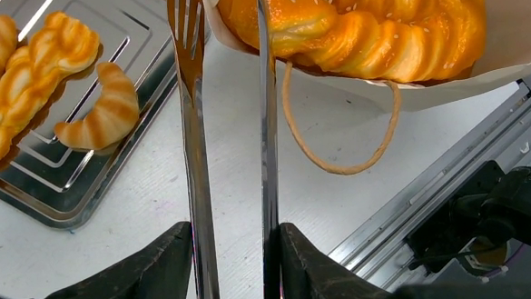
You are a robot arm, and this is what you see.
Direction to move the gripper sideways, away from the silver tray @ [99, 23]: right.
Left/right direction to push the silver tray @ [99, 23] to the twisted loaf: left.
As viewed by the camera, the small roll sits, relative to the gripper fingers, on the left.
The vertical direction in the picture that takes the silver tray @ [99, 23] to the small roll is down.
